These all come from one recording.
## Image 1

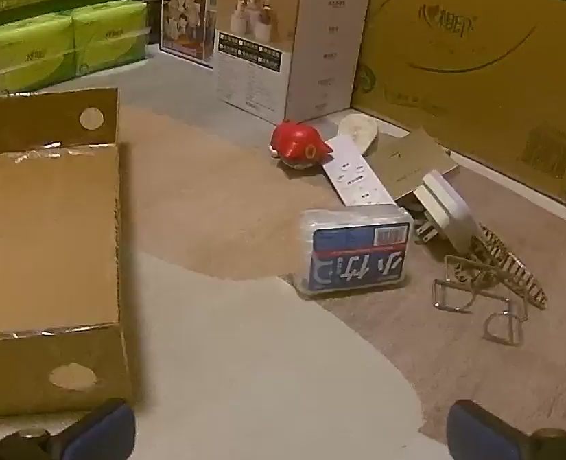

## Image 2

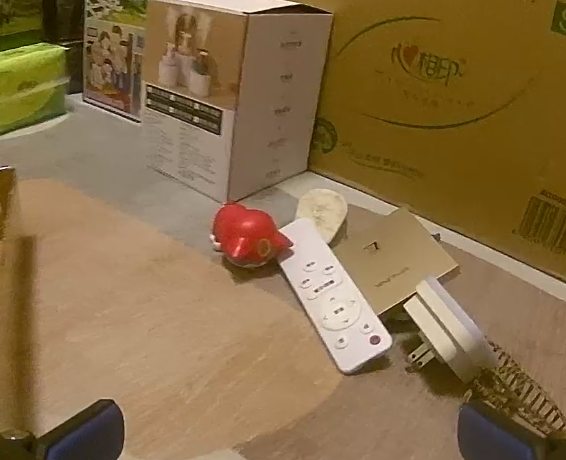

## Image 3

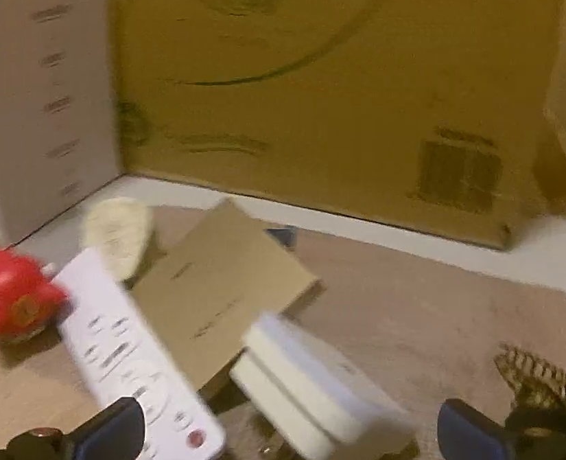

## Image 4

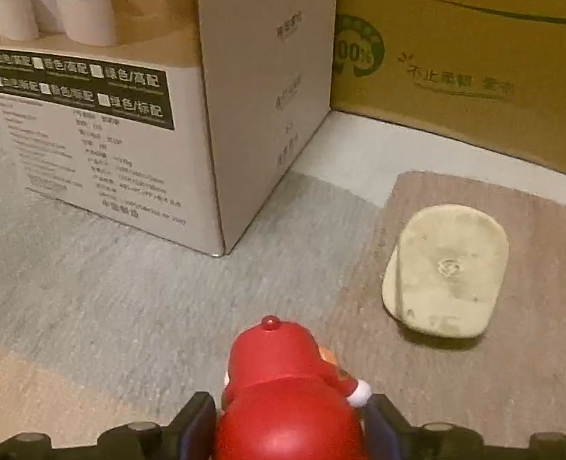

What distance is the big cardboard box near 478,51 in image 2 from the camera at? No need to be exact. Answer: 418 millimeters
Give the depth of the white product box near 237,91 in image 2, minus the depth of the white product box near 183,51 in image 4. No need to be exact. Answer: 269 millimeters
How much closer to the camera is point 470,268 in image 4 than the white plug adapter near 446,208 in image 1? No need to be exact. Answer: 209 millimeters
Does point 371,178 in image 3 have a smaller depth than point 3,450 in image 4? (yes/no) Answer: no
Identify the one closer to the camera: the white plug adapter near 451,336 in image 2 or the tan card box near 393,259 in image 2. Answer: the white plug adapter
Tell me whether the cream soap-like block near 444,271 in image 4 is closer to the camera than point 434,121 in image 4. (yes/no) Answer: yes
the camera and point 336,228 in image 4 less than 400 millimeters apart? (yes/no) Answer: yes
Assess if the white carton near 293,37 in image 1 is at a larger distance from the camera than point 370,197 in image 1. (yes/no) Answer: yes
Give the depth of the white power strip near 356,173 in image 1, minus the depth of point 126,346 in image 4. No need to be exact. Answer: 284 millimeters
